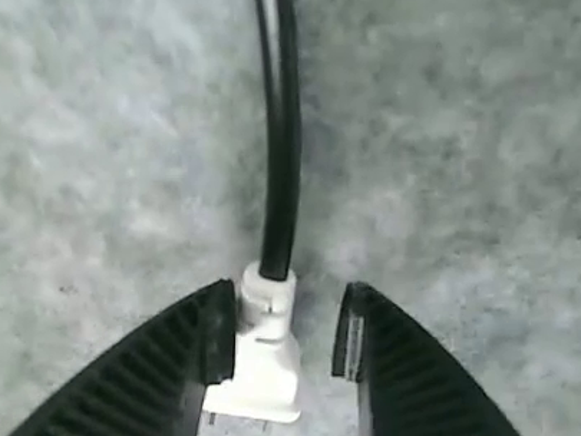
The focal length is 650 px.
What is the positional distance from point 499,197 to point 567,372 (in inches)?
2.20

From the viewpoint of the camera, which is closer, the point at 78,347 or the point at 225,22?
the point at 225,22

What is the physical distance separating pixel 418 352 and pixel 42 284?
0.078m

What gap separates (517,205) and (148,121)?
6.7 centimetres

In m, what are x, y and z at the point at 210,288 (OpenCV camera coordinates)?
(-0.016, 0.014, 0.129)

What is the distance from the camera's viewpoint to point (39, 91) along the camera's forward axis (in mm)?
106

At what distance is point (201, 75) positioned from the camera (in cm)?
10.3

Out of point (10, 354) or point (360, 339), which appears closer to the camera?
point (360, 339)

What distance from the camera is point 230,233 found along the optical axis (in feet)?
0.411

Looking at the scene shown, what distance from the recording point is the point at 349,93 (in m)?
0.105

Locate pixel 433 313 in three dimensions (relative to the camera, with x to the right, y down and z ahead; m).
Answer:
(0.030, 0.020, 0.139)

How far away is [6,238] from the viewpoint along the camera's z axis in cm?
12.8

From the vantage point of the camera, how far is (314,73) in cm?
10.3

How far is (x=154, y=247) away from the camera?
5.05 inches

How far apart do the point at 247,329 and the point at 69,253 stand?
0.039 meters

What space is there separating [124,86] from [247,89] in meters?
0.020

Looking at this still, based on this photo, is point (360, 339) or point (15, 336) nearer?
point (360, 339)

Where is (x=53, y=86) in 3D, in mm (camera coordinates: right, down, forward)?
(-39, -22, 105)

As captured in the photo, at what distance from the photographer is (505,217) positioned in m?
0.121

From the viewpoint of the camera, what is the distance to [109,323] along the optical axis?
0.144 meters

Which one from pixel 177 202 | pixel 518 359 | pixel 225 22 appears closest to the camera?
pixel 225 22

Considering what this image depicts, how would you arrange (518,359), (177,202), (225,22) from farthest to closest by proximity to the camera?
(518,359) > (177,202) > (225,22)

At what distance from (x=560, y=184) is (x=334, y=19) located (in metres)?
0.051
